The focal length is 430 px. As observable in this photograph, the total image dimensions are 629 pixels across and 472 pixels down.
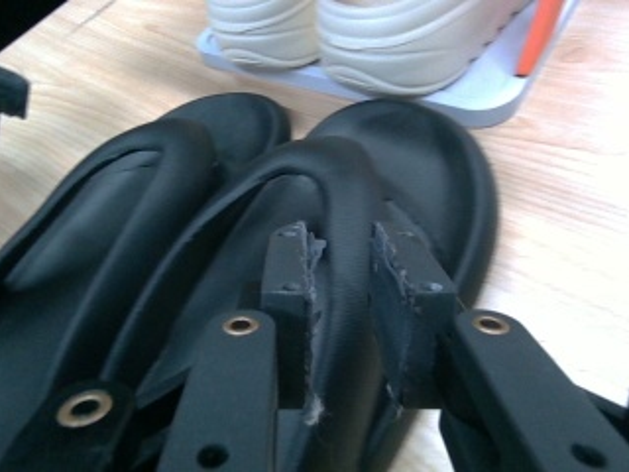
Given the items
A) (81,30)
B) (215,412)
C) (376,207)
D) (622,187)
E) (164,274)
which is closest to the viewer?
(215,412)

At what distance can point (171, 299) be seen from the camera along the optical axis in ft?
0.544

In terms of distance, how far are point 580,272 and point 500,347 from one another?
0.136 m

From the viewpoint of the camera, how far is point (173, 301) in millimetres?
166

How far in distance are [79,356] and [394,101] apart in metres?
0.189

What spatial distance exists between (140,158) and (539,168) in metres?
0.190

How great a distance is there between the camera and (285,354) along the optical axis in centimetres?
7.9

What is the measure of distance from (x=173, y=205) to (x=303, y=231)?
9.3cm

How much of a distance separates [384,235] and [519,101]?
17.3 cm

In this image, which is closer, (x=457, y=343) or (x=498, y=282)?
(x=457, y=343)

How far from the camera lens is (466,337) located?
69mm

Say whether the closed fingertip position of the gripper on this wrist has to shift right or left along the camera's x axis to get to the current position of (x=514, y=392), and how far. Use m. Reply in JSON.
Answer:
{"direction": "right", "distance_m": 0.020}

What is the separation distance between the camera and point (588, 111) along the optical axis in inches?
8.60

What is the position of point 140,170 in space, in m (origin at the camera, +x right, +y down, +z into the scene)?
(-0.080, -0.030, 0.194)

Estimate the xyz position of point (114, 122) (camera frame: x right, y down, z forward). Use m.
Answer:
(-0.150, -0.085, 0.317)

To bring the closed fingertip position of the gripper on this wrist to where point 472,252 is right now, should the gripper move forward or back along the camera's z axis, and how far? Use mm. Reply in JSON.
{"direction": "forward", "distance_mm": 58}

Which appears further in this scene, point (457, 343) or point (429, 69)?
point (429, 69)

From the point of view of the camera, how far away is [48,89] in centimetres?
37.3

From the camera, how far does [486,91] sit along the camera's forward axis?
0.742 ft

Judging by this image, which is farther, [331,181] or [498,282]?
[498,282]

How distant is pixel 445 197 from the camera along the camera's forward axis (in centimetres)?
18.8

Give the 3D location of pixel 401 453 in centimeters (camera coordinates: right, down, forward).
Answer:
(3.2, 8.0, 15.6)

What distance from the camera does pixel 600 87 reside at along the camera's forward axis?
22.5cm

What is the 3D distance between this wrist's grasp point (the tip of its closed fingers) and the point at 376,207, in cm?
3.4

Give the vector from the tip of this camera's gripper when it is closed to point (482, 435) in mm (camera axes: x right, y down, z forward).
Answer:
(19, 22, -48)

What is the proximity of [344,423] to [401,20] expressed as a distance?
0.592ft

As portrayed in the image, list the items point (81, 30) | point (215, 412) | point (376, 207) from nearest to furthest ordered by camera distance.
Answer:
point (215, 412) → point (376, 207) → point (81, 30)
